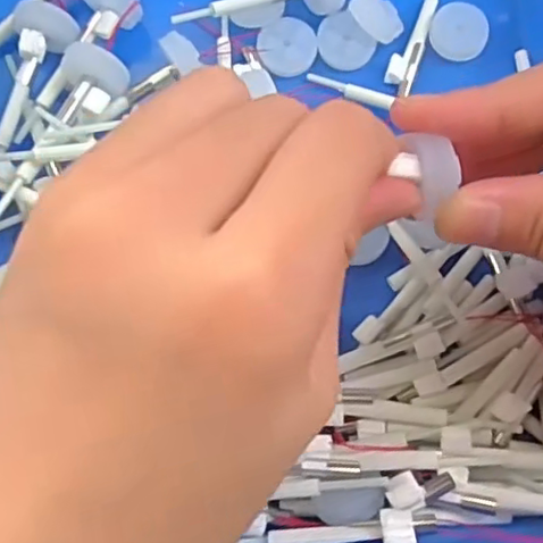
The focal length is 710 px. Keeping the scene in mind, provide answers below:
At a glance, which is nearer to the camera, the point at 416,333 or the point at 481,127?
the point at 481,127

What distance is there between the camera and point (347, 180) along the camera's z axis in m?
0.122

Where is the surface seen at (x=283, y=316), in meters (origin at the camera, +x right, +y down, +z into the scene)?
(0.002, 0.007, 0.106)

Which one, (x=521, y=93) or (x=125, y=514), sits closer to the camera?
(x=125, y=514)

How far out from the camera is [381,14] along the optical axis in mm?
245

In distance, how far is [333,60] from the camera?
0.248m

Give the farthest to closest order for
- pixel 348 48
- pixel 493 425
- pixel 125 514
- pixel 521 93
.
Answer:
pixel 348 48, pixel 493 425, pixel 521 93, pixel 125 514

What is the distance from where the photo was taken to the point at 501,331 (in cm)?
21.3

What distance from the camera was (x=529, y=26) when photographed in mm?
253

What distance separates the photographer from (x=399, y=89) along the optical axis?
0.246m

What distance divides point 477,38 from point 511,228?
124 millimetres

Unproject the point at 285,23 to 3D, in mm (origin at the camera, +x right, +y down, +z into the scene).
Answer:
(5, -88, 245)

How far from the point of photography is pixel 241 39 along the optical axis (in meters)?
0.250

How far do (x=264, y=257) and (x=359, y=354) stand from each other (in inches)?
4.56

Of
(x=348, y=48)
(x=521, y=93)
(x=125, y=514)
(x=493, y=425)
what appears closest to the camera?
(x=125, y=514)

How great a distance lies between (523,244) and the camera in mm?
154

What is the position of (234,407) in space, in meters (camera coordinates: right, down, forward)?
(-0.005, 0.020, 0.109)

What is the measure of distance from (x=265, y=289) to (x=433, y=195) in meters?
0.066

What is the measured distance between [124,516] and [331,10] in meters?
0.189

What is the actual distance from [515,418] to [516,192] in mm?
80

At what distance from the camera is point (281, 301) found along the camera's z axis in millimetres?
105

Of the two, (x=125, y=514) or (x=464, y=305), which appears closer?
(x=125, y=514)
